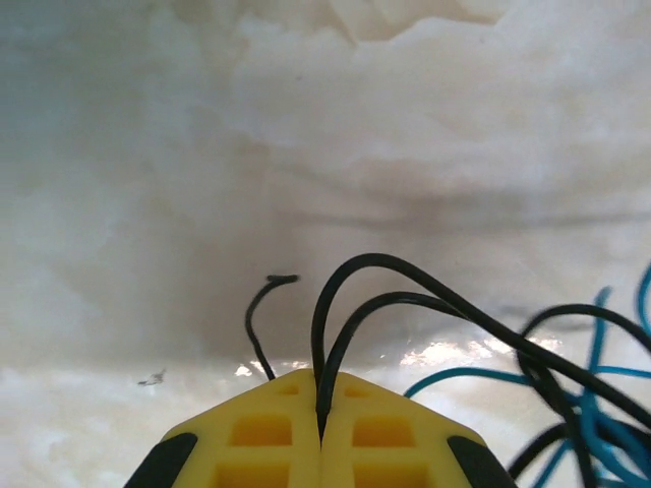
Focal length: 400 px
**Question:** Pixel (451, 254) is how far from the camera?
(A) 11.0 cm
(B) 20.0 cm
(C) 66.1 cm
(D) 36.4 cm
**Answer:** (A)

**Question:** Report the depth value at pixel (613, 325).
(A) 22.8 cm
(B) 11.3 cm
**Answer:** (B)

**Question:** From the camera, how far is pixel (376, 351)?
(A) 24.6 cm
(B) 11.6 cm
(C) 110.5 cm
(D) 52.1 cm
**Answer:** (B)

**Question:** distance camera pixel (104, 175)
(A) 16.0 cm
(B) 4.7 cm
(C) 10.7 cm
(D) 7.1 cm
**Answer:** (C)

